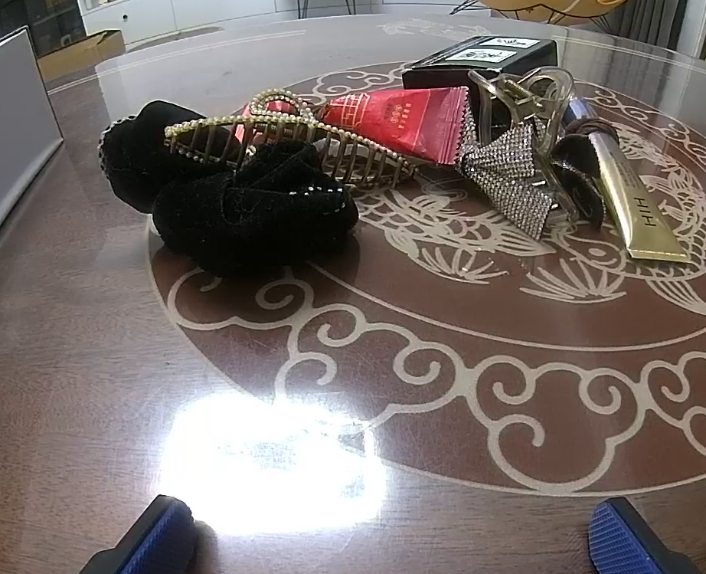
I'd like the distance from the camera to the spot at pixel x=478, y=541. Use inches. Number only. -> 4.3
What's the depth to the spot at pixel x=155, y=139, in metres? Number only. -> 0.180
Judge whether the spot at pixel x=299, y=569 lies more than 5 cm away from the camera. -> yes
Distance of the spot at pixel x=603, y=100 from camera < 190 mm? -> no
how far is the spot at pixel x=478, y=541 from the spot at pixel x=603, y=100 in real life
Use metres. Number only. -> 0.364
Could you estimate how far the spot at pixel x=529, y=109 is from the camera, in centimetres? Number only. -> 18.4
